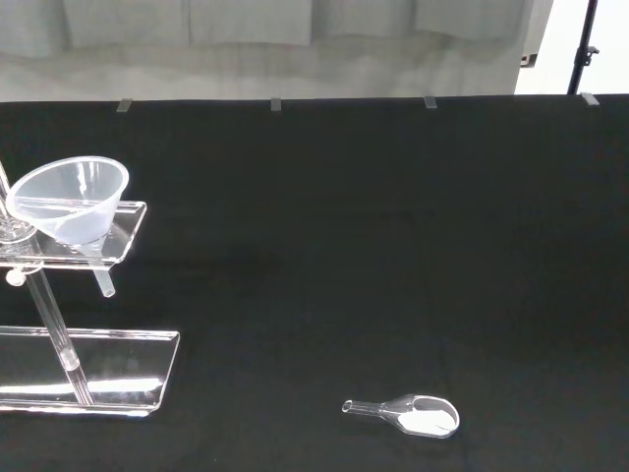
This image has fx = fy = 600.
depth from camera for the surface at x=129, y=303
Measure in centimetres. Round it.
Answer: 68
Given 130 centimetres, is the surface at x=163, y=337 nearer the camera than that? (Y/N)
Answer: Y
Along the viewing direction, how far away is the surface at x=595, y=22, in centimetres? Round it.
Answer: 126
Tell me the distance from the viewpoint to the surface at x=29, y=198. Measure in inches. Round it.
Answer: 19
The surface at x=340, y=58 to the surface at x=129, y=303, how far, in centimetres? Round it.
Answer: 69
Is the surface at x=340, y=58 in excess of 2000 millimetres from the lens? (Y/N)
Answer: N
